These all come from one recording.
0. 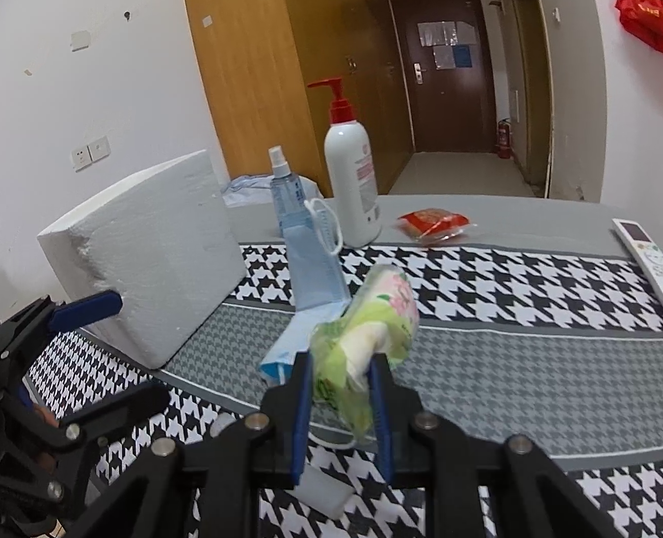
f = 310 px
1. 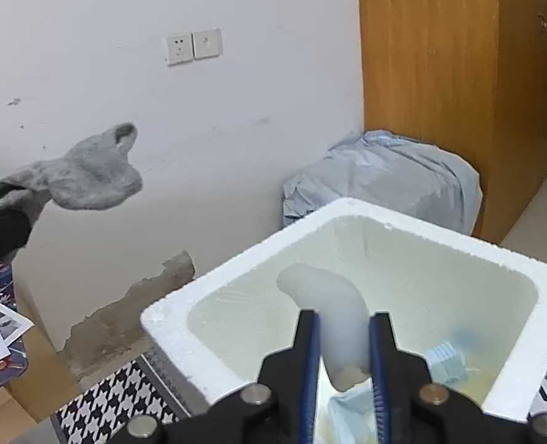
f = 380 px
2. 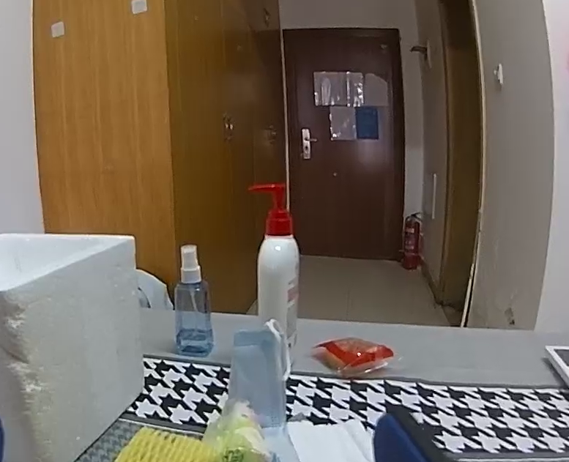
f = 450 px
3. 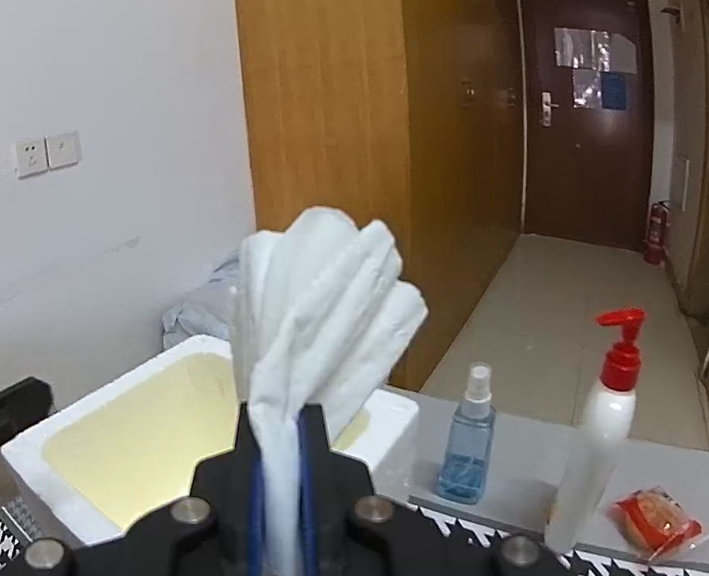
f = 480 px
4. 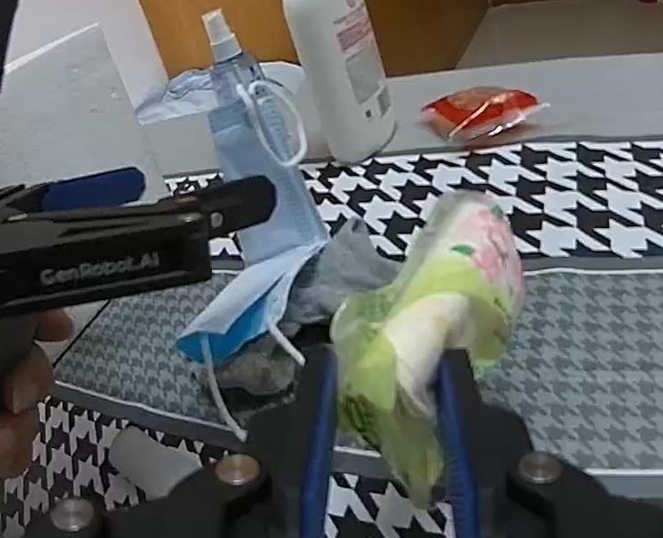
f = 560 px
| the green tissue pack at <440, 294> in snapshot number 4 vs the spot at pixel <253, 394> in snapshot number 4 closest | the green tissue pack at <440, 294> in snapshot number 4 |
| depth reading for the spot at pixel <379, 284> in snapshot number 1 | 27 centimeters |
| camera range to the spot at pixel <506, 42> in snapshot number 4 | 274 centimeters |
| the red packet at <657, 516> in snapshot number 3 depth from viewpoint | 31 centimeters |
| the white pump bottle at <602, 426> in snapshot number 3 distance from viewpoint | 28 centimeters |
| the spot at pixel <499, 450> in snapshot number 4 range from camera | 8 centimeters |
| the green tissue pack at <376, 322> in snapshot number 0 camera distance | 13 centimeters |
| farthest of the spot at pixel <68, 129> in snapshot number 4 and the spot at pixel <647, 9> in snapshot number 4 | the spot at pixel <647, 9> in snapshot number 4 |
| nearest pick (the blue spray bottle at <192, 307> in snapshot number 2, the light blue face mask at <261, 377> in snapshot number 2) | the light blue face mask |
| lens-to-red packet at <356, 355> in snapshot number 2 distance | 47 centimeters |
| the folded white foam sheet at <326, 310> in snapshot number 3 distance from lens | 13 centimeters |
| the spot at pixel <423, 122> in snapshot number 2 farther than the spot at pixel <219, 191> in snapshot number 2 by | 160 centimeters |
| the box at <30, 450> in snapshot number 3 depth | 21 centimeters |
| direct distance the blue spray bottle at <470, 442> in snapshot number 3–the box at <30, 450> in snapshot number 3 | 32 centimeters |
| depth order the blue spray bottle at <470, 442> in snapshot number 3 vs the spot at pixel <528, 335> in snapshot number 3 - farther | the spot at pixel <528, 335> in snapshot number 3 |
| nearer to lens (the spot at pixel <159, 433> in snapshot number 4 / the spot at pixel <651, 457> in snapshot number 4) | the spot at pixel <651, 457> in snapshot number 4 |
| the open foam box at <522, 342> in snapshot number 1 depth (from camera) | 13 centimeters |
